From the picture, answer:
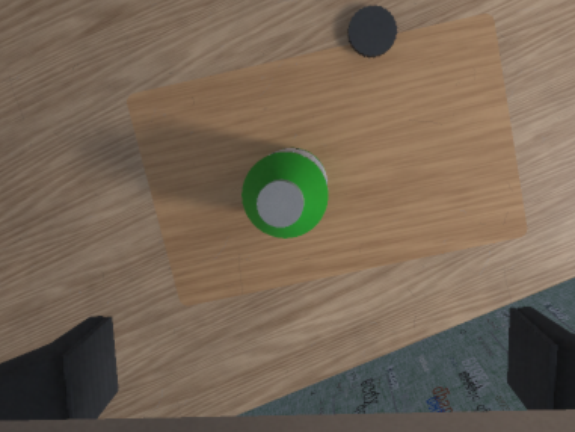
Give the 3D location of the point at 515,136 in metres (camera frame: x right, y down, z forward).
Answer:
(0.204, -0.071, 0.444)

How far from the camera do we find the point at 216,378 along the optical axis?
0.50 meters

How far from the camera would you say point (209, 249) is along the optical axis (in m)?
0.48

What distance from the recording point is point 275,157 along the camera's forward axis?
1.188ft

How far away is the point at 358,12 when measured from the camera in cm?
42.4

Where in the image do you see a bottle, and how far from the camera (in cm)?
(284, 194), 32.8 cm

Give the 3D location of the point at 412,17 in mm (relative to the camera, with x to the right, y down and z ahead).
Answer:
(109, -172, 434)

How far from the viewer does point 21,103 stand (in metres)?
0.47

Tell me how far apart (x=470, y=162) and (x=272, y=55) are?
20.0 centimetres

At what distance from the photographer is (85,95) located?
0.47 metres

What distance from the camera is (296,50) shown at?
44.6 centimetres

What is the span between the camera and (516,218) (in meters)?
0.46

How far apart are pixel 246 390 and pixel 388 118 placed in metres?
0.29

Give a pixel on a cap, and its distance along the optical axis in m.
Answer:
(372, 30), 0.426 m

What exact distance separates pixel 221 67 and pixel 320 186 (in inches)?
6.50
